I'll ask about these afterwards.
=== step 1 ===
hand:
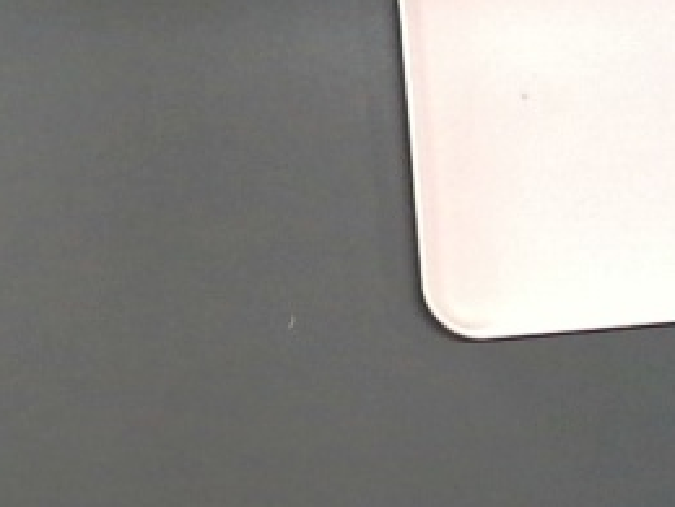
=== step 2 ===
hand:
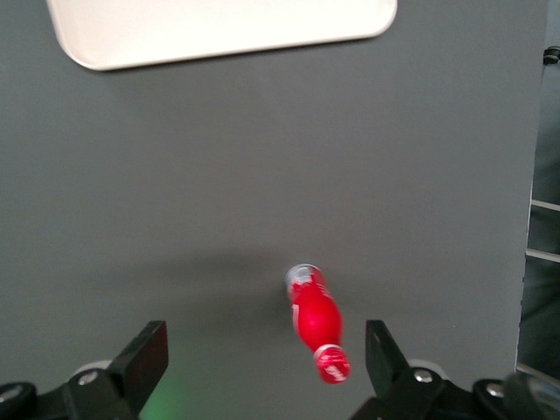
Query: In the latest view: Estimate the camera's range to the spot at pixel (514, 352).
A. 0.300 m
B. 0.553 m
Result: B
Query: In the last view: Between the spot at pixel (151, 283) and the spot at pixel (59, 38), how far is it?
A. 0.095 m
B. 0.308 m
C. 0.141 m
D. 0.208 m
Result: B
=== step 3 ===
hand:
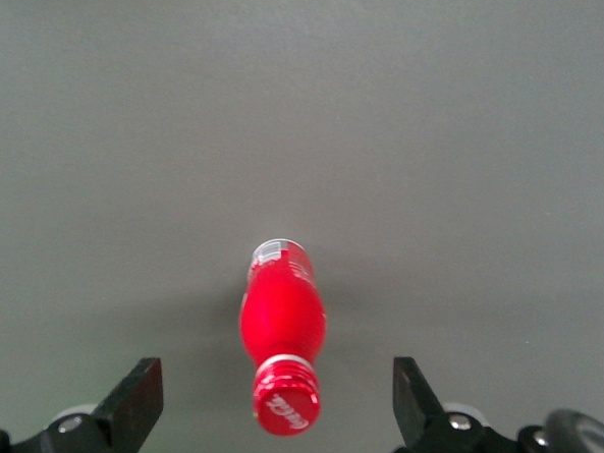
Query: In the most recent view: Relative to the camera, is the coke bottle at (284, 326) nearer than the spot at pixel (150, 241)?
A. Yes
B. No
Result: A
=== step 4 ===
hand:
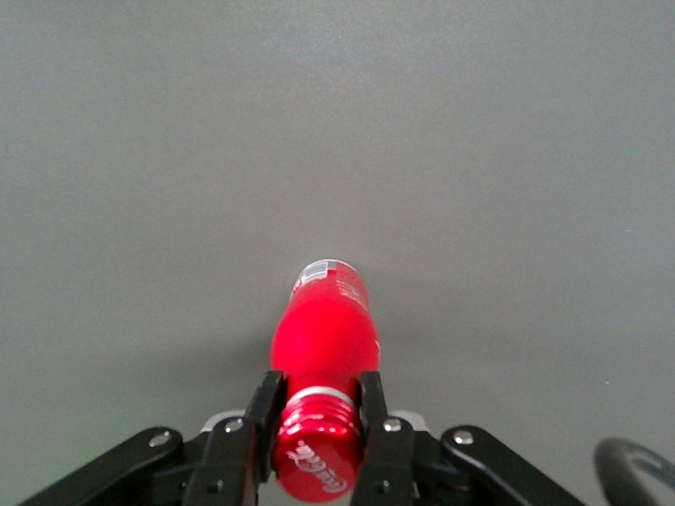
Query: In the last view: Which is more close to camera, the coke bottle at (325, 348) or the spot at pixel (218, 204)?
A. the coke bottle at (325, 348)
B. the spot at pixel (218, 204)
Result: A
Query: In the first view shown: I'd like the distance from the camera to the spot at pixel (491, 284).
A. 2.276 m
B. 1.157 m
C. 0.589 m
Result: C
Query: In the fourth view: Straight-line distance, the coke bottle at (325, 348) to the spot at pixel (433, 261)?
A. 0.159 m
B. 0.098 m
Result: A
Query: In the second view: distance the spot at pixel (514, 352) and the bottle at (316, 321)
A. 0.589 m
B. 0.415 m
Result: B
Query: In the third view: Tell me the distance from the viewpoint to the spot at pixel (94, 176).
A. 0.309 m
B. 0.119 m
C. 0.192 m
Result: A
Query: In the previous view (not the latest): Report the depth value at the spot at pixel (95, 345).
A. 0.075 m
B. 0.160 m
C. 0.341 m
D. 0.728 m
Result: C
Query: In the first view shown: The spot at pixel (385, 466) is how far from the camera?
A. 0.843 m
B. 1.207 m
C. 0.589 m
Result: C
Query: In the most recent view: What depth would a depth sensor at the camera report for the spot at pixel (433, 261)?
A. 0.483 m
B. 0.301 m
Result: B
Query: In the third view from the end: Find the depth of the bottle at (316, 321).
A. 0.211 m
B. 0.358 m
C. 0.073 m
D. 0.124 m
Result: B
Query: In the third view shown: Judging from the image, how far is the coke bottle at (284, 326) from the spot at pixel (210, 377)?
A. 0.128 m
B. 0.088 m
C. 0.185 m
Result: C
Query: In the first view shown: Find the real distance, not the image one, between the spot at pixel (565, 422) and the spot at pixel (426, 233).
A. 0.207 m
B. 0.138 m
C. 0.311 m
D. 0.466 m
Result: B
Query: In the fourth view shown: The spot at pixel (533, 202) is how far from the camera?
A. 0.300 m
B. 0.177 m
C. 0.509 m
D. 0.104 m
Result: A
